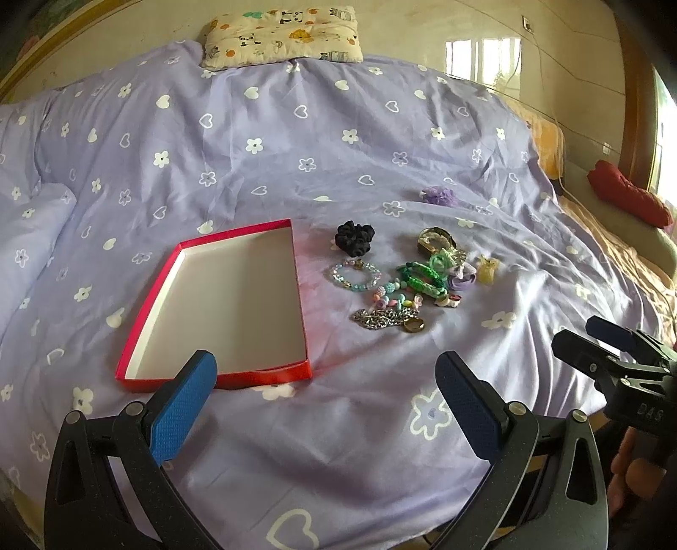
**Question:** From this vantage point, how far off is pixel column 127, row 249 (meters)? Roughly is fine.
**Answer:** 0.42 meters.

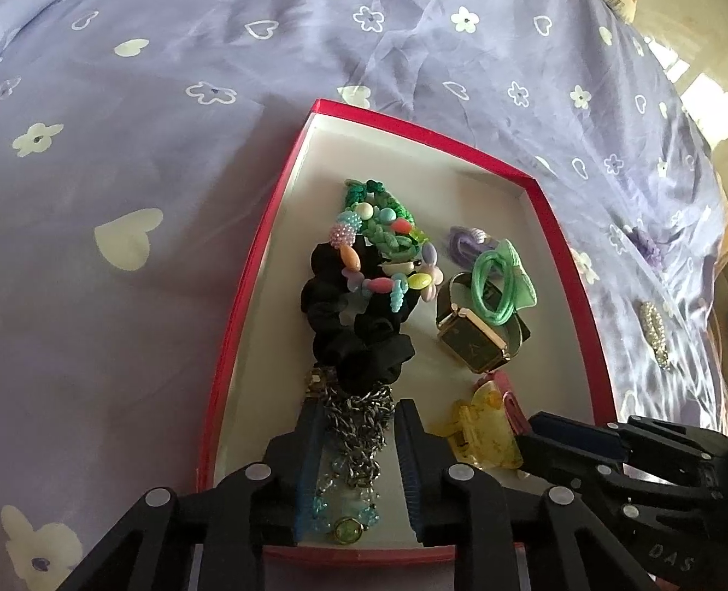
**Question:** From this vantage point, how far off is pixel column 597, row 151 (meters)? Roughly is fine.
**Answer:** 0.46 meters.

